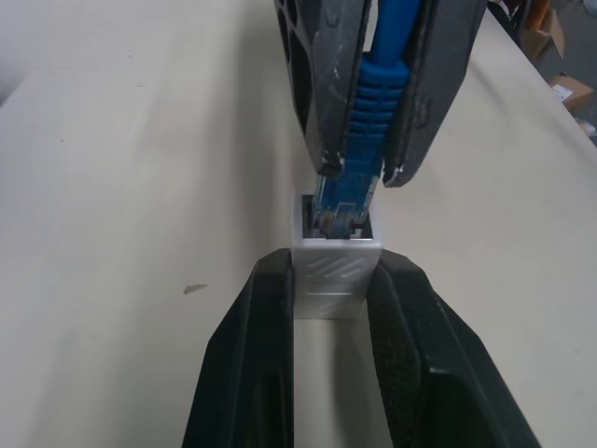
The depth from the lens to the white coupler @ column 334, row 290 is 9 cm.
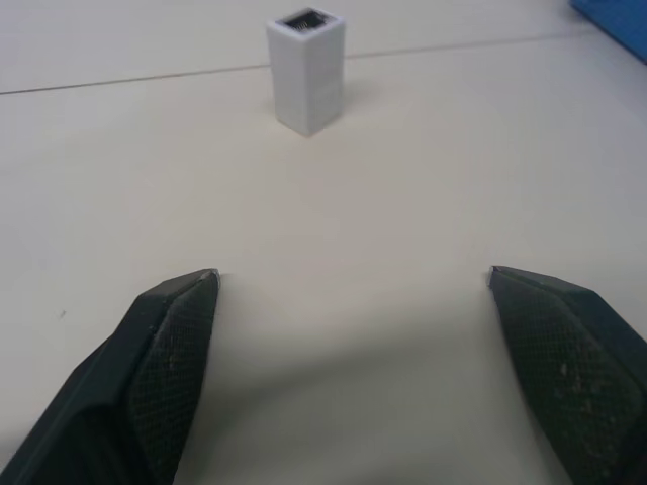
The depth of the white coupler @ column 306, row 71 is 12 cm.
